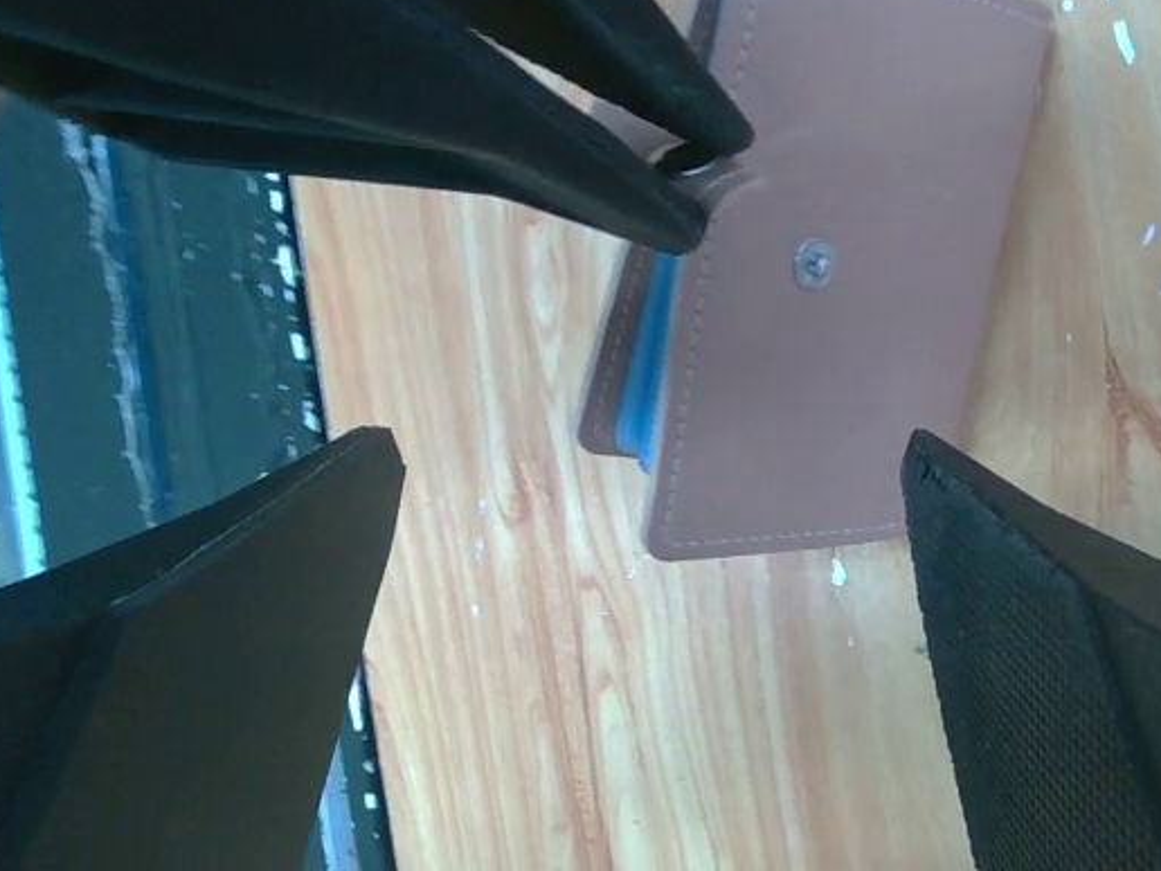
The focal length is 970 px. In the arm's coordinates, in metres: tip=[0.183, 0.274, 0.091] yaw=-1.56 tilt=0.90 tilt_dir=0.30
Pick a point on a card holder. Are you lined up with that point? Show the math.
Card holder: at (788, 343)
Spot straight below the gripper: (654, 446)
Gap right in the image: about 0.018 m
Gap up in the image: about 0.016 m
Image right, in the arm's axes = (cos(yaw), sin(yaw)) = (cos(-1.56), sin(-1.56)) = (0.011, -1.000)
Image up, in the arm's axes = (-sin(yaw), cos(yaw)) = (1.000, 0.011)
Move = gap right * image right + gap up * image up = 0.018 * (0.011, -1.000) + 0.016 * (1.000, 0.011) = (0.016, -0.018) m
New position = tip + move = (0.183, 0.274) + (0.016, -0.018) = (0.199, 0.256) m
Distance to move = sqrt(0.016^2 + (-0.018)^2) = 0.024 m
Lined up (within 0.02 m)? 0.024 >= 0.02, so no
